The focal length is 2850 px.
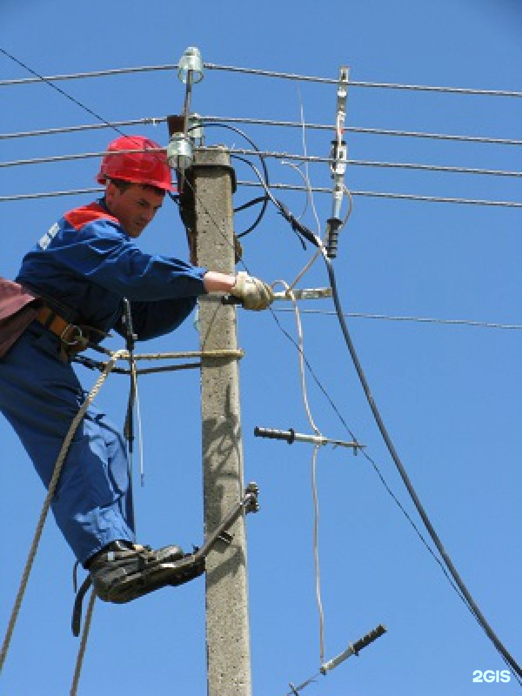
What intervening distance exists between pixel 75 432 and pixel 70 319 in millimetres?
586

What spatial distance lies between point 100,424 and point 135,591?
926mm

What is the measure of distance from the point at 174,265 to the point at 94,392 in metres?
0.71

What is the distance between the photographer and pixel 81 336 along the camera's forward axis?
11.3m

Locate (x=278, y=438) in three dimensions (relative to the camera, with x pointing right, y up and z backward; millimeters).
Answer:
(70, -371, -11721)

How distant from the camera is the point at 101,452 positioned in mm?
11108

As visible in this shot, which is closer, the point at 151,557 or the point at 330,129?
the point at 151,557

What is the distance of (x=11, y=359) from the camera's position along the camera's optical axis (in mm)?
11288

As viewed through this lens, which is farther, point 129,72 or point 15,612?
point 129,72

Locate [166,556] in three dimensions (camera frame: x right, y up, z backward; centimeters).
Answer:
(-35, -78, -1068)

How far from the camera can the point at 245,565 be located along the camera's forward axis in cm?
1133

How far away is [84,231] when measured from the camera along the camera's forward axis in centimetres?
1112

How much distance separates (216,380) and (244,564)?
83 cm

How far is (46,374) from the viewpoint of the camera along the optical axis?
36.8 ft

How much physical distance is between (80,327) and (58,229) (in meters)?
0.41

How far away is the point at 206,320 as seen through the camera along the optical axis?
1193cm

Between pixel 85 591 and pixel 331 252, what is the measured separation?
190 cm

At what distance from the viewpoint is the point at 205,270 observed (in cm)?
1107

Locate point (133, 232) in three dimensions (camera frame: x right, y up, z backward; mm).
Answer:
(-531, 480, -11822)

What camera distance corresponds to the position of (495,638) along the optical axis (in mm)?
10653
